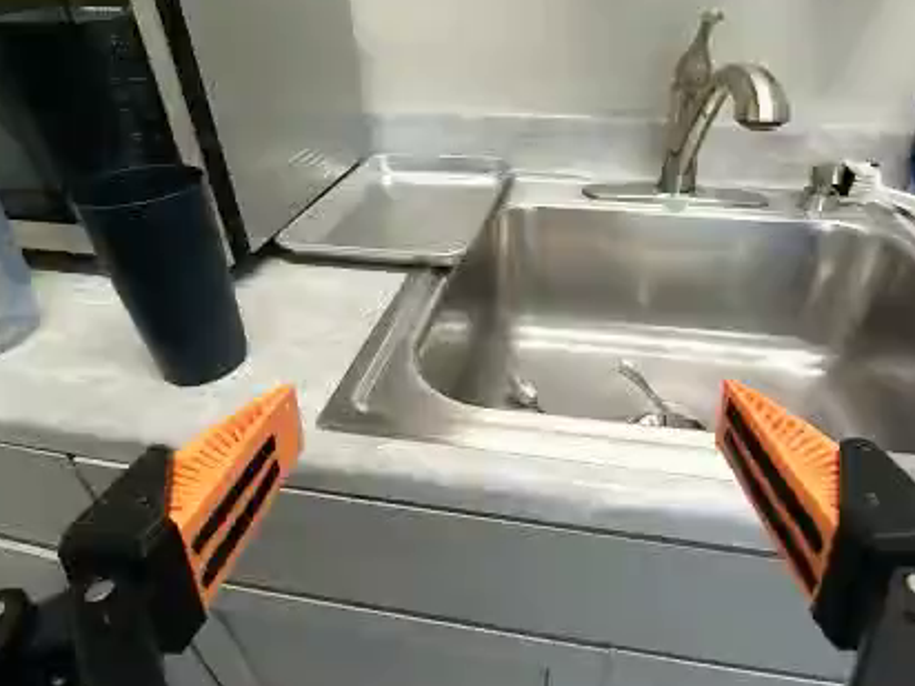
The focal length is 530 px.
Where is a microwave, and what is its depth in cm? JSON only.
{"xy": [101, 56], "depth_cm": 44.2}
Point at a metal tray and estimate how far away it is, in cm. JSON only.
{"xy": [403, 209], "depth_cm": 74.6}
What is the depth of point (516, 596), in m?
0.422
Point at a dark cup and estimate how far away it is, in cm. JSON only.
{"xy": [145, 216], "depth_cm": 35.8}
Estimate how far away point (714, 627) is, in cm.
40.3
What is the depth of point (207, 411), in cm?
41.5
